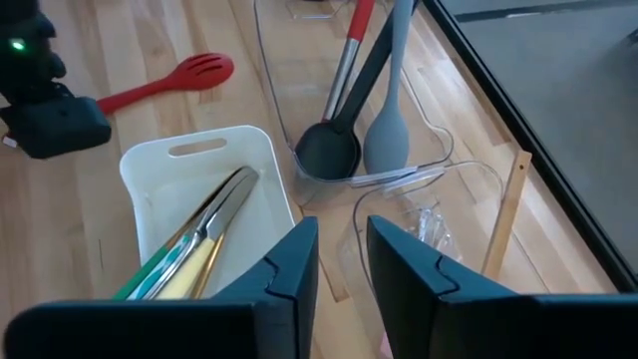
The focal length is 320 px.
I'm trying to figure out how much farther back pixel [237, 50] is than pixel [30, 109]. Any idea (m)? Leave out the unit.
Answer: 0.189
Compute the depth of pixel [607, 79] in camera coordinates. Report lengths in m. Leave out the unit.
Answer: 2.046
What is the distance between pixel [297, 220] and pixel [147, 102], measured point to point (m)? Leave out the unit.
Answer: 0.240
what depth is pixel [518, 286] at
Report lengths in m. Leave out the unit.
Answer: 0.394
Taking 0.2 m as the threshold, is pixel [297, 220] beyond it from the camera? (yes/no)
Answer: yes
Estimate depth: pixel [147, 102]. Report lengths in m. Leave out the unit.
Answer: 0.404
